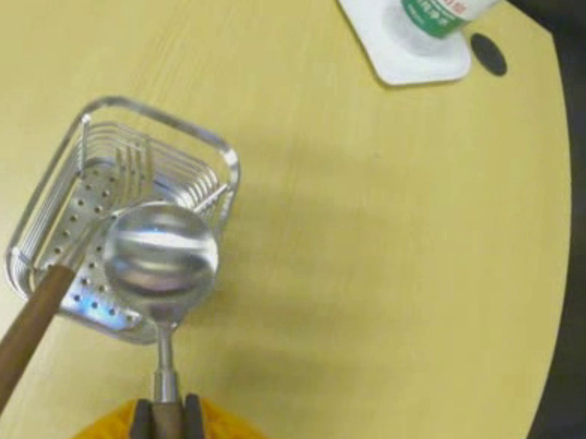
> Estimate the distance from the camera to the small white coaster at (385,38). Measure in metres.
Close to 0.404 metres.
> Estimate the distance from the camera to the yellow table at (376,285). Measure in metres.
Close to 0.347 metres.
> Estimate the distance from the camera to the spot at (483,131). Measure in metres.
Close to 0.431 metres.
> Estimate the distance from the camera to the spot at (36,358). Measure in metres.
Close to 0.247 metres.
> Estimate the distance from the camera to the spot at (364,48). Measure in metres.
Close to 0.399 metres.
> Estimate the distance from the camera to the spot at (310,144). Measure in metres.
Close to 0.352 metres.
